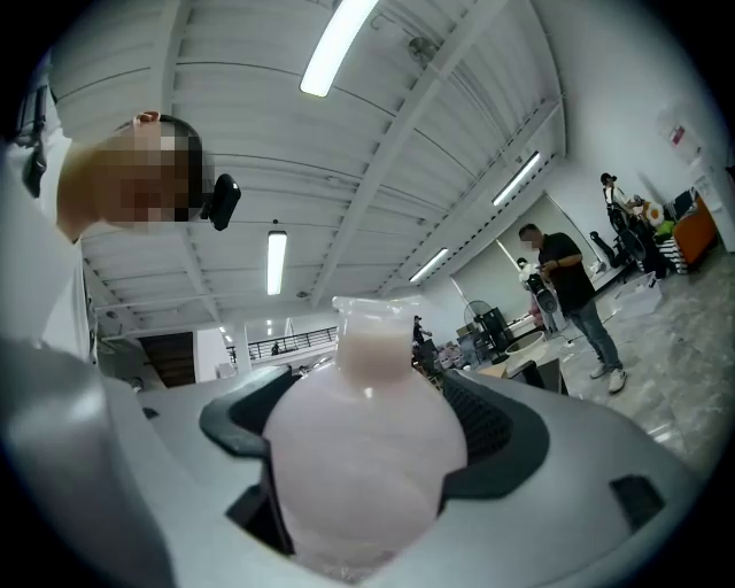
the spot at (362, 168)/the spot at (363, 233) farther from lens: spot at (363, 233)
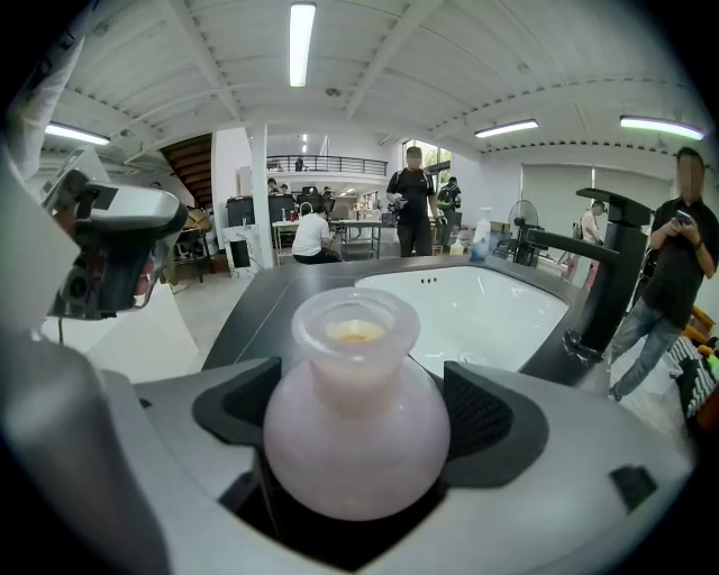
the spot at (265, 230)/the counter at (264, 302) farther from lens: spot at (265, 230)
